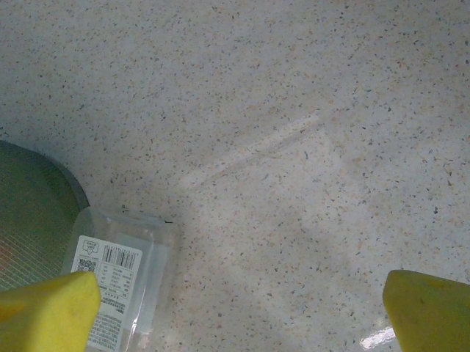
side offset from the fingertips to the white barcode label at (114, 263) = 10 cm left
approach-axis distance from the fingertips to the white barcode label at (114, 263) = 11 cm
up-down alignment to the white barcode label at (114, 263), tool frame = 9 cm down
